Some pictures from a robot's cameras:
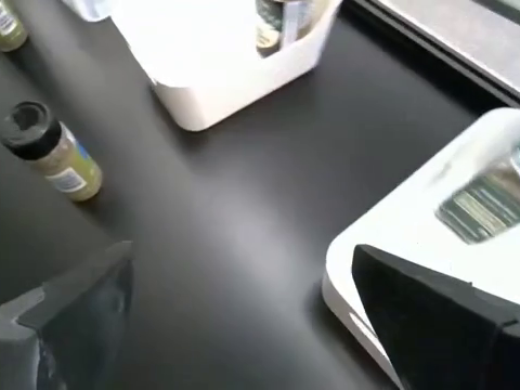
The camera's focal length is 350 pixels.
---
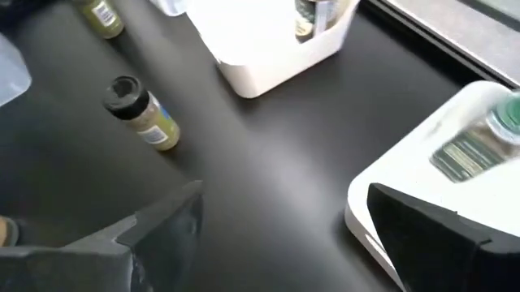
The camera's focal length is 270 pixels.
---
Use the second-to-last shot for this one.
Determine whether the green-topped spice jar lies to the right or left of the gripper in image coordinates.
right
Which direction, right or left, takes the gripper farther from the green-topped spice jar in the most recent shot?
left
